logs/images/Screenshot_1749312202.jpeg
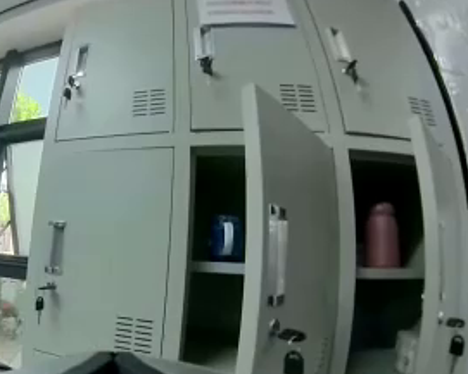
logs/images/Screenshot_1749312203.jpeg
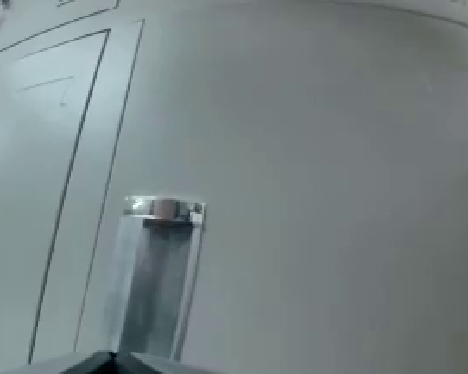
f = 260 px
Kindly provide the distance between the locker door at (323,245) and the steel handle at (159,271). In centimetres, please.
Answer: 7.6 cm.
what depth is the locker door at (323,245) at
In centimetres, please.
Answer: 12.2 cm.
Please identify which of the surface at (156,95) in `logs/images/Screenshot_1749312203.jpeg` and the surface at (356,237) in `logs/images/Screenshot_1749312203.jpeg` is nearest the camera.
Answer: The surface at (356,237) in `logs/images/Screenshot_1749312203.jpeg`.
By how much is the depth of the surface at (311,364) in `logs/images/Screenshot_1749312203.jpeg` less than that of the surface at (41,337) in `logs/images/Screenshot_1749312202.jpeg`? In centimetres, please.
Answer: 24.9 cm.
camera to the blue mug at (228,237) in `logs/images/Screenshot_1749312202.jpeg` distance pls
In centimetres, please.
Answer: 50.2 cm.
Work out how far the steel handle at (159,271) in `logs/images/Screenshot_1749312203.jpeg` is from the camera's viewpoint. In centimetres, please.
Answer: 11.8 cm.
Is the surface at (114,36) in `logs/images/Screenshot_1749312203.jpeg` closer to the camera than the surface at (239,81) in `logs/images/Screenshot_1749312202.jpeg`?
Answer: Yes.
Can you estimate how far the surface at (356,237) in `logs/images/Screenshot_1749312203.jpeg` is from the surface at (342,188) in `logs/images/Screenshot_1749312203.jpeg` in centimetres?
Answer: 2.2 cm.
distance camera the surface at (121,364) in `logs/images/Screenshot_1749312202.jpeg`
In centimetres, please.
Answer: 8.3 cm.
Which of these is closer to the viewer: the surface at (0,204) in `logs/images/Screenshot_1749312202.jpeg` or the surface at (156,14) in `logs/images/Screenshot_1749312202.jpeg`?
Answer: The surface at (156,14) in `logs/images/Screenshot_1749312202.jpeg`.
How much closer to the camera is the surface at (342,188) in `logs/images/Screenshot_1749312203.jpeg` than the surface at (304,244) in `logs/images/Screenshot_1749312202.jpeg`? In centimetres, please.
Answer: 22.8 cm.
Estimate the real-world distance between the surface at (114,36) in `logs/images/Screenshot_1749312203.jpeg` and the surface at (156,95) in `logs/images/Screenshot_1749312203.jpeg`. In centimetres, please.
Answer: 7.9 cm.
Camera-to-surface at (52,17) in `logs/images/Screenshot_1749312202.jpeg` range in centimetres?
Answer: 126.9 cm.
